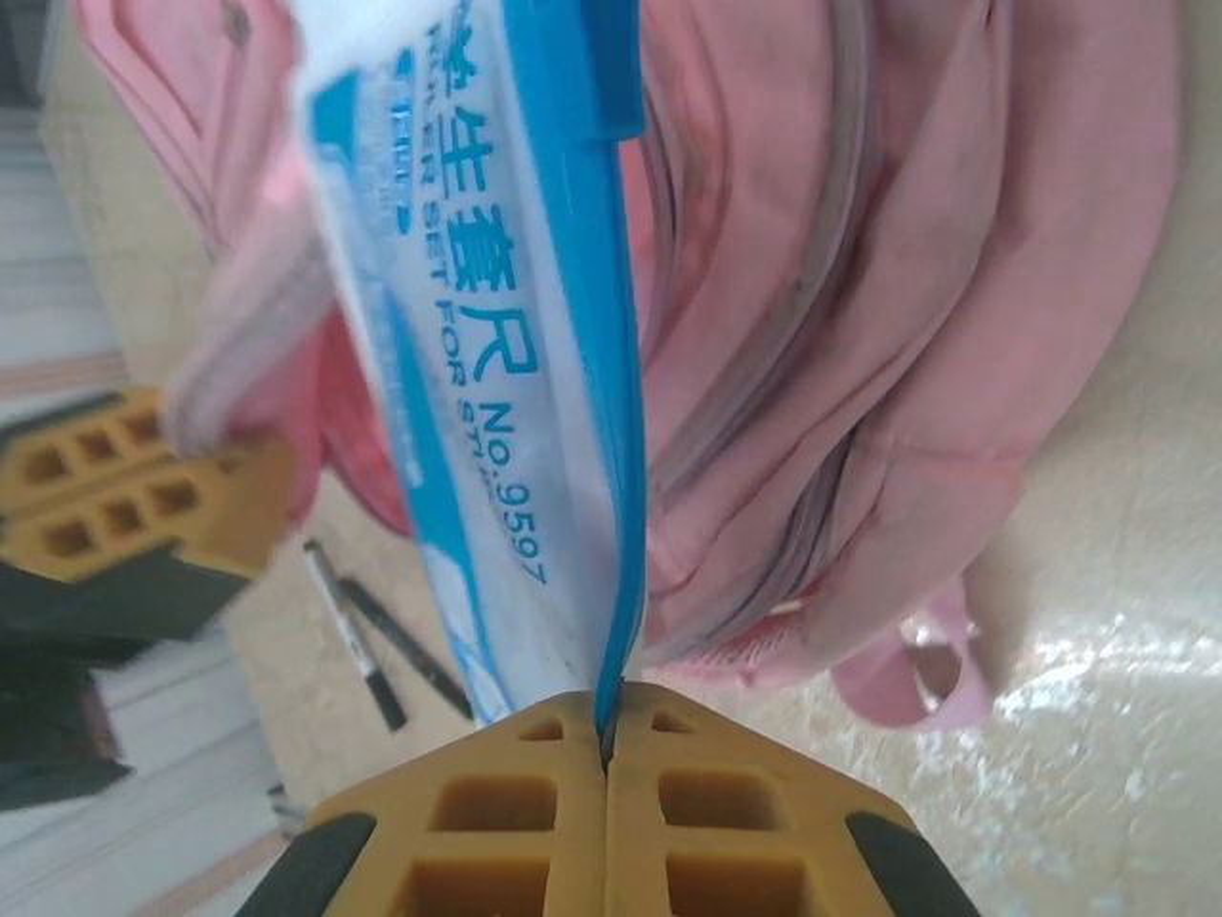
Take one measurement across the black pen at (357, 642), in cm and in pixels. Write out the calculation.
Real size ≈ 14.4 cm
Edges: (306, 541), (400, 727)
Apparent size = √((400 - 306)² + (727 - 541)²) = 208 px
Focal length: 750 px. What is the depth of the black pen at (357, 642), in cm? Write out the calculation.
Distance from the camera = focal length · real size / apparent size = 750 · 14.4 / 208 = 51.9 cm
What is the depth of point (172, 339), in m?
0.623
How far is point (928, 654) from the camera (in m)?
0.225
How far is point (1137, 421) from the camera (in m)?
0.176
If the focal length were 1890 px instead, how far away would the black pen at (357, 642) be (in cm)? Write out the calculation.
Distance from the camera = focal length · real size / apparent size = 1890 · 14.4 / 208 = 130.8 cm
